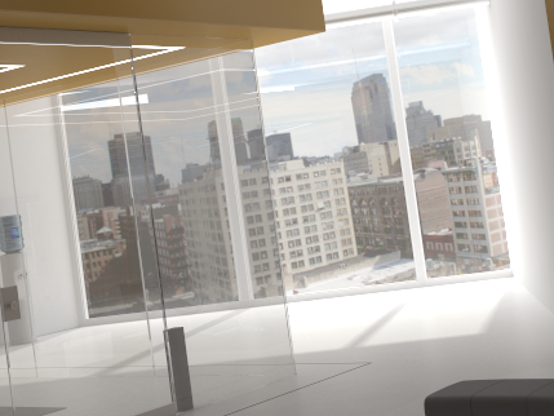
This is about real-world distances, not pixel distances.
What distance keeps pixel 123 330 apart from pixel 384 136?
9.79 metres

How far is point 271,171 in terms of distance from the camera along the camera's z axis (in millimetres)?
18662

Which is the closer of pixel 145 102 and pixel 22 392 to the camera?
pixel 22 392

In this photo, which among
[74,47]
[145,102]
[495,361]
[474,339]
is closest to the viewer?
[74,47]

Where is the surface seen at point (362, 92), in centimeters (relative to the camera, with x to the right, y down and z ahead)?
(137, -187, 1846)

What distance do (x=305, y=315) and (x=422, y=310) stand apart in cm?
193

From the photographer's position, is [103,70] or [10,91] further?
[103,70]

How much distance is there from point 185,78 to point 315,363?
132 inches

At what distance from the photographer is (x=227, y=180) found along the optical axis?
1063 cm

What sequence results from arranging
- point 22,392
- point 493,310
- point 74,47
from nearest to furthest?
point 22,392
point 74,47
point 493,310

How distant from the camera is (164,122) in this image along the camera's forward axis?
32.8ft

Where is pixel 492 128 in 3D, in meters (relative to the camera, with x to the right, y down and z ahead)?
(3.41, -1.26, 18.20)

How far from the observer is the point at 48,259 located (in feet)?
28.9

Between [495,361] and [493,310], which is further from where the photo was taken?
[493,310]

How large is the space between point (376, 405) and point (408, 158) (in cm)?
958

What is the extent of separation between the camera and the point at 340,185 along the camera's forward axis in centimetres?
1855

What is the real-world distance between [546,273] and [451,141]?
5.37 meters

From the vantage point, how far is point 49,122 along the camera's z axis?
894 centimetres

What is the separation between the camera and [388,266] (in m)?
18.5

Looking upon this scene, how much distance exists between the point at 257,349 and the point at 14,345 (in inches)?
113

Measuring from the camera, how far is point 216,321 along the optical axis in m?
10.3

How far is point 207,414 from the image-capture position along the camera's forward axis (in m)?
9.68

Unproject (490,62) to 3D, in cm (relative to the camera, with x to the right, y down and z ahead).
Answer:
(314, -215, 1694)
